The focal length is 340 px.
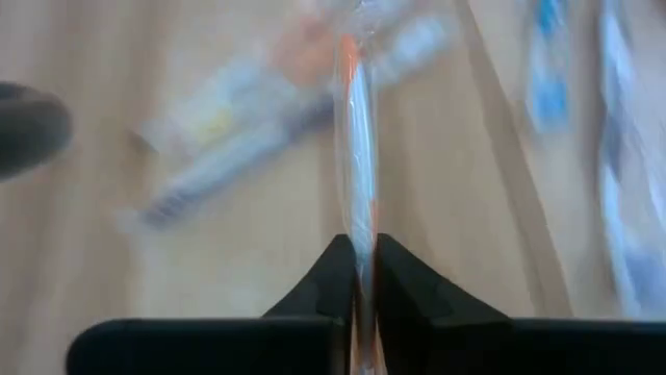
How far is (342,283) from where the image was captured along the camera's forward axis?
0.07 m

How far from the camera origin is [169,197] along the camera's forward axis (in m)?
0.17

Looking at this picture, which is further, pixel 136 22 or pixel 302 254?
pixel 136 22

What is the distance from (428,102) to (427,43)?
0.04 meters

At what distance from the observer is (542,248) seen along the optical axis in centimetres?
15.5

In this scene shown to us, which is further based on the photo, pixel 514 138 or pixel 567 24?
pixel 567 24

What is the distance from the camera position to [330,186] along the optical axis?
0.553 feet

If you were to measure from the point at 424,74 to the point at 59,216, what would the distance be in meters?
0.20

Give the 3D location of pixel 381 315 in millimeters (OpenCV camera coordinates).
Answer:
(12, 31, 85)

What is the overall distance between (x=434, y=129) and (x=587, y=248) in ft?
0.30

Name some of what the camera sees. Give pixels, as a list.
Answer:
- orange-and-white toothbrush (357,177)

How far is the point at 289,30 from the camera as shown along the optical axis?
0.668ft

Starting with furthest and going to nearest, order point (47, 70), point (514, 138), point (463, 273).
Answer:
point (47, 70), point (514, 138), point (463, 273)

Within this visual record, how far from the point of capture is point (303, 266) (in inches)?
6.13

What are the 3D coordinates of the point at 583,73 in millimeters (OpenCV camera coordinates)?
(140, -66, 188)

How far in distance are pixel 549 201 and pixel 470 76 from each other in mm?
79

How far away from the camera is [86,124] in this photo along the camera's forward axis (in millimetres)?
185

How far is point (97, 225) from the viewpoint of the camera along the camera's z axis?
0.540 ft
